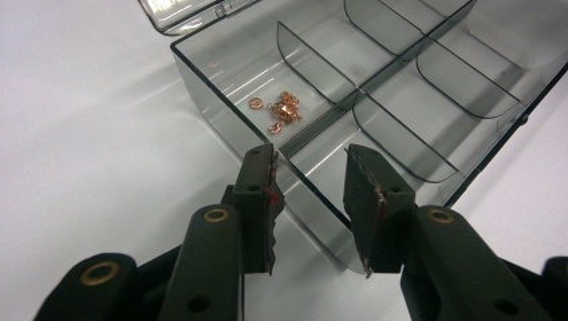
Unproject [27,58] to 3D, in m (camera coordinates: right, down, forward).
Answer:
(-0.151, -0.061, 0.170)

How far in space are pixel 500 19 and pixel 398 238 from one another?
0.223 meters

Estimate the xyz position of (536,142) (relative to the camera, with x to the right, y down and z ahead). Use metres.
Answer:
(0.149, -0.011, 0.170)

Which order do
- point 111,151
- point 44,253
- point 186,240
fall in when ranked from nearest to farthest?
point 186,240 < point 44,253 < point 111,151

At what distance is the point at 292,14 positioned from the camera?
0.195 m

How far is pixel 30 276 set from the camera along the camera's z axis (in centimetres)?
12.4

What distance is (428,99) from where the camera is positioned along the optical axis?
0.174 metres

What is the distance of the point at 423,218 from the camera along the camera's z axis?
68 mm

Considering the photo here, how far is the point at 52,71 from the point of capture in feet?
0.550

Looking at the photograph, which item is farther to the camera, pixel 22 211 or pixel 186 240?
pixel 22 211

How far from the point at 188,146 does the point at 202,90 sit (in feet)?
0.131

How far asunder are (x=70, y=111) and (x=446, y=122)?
21.2 centimetres

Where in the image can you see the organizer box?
[374,94]

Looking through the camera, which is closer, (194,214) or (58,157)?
(194,214)

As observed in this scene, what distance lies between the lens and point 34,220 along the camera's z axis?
0.133 m

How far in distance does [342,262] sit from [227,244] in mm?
84

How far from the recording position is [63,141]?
5.91 inches

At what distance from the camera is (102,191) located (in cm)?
14.1
